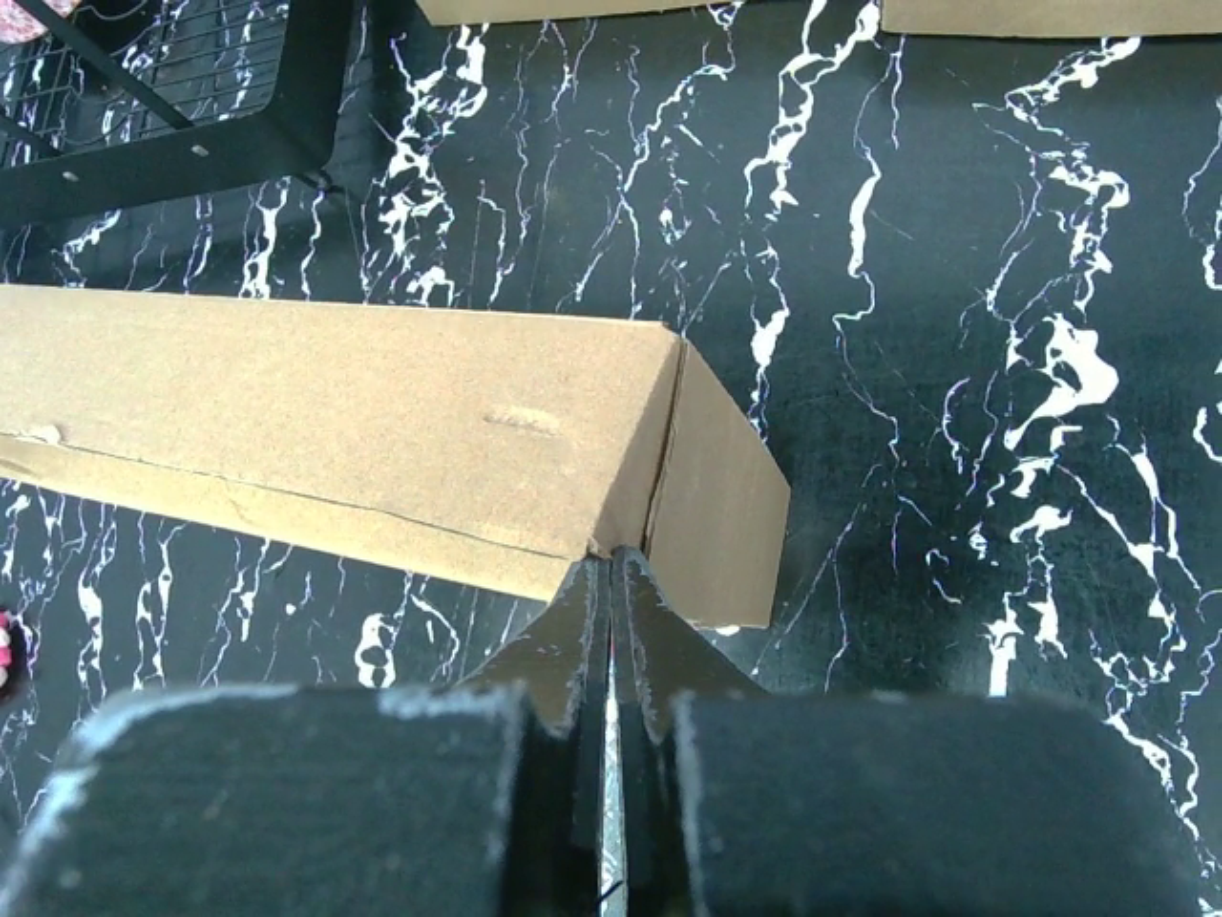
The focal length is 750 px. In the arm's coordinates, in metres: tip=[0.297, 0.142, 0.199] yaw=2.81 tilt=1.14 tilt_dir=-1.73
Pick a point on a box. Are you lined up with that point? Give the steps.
Box: pixel (468, 447)
Where the gripper would land, going straight down: (707, 591)
Gap right in the image ≈ -0.024 m
Gap up in the image ≈ 0.023 m
Image right, in the arm's axes = (cos(yaw), sin(yaw)) = (cos(2.81), sin(2.81)) = (-0.946, 0.326)
Image up, in the arm's axes = (-sin(yaw), cos(yaw)) = (-0.326, -0.946)
Move = gap right * image right + gap up * image up = -0.024 * (-0.946, 0.326) + 0.023 * (-0.326, -0.946) = (0.015, -0.030) m
Target = tip + move = (0.297, 0.142) + (0.015, -0.030) = (0.312, 0.112) m
Length of the move = sqrt(0.015^2 + (-0.030)^2) = 0.034 m
Lined up (within 0.02 m)? 0.034 >= 0.02, so no
